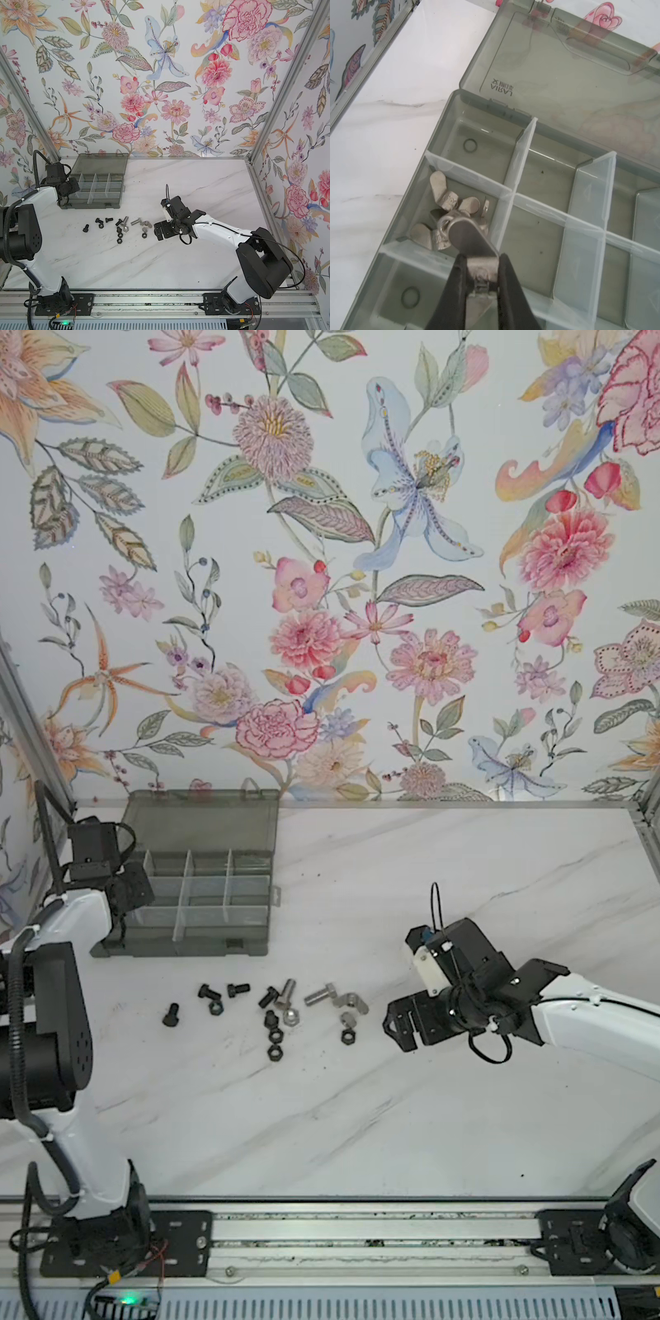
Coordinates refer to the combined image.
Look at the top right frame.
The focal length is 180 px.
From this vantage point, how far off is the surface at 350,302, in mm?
151 mm
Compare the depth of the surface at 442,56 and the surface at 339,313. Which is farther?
the surface at 442,56
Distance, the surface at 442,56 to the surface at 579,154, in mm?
194 mm
